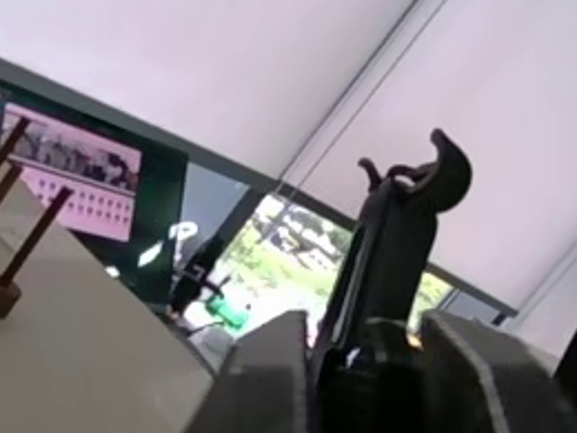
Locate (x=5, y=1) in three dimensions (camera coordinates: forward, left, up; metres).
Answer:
(0.848, 0.269, 0.204)

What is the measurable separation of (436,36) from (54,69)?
1.810 feet

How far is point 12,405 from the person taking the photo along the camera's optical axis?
47.9cm

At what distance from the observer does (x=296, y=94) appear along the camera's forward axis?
1165 millimetres

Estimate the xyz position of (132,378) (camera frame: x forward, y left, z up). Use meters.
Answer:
(0.597, 0.108, -0.112)

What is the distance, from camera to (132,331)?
0.666m

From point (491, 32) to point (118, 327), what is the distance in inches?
32.44

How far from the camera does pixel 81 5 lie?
35.65 inches

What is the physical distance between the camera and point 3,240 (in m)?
0.647

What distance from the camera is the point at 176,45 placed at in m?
1.009

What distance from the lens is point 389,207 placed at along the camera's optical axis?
114 millimetres

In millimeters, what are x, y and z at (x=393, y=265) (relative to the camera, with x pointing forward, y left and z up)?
(107, -13, -6)

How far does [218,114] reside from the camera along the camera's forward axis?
1.105m

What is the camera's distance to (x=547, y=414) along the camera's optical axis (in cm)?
7.2
